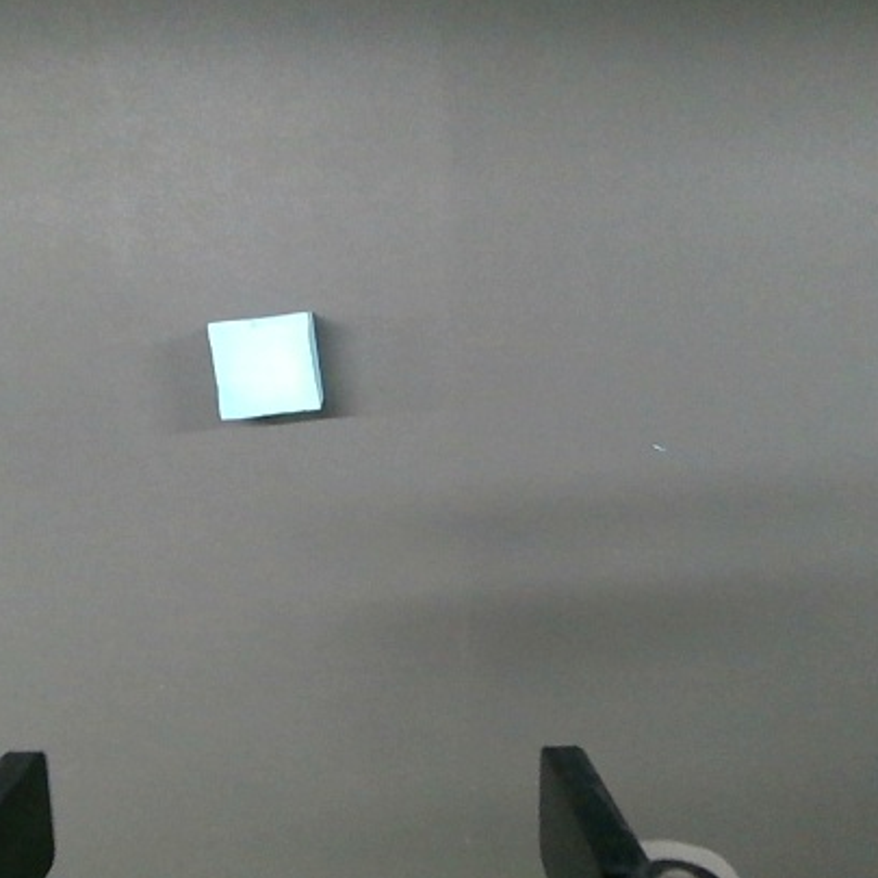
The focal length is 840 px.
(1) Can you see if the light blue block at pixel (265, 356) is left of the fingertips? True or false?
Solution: True
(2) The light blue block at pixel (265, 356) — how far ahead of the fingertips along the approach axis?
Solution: Roughly 35.5 centimeters.
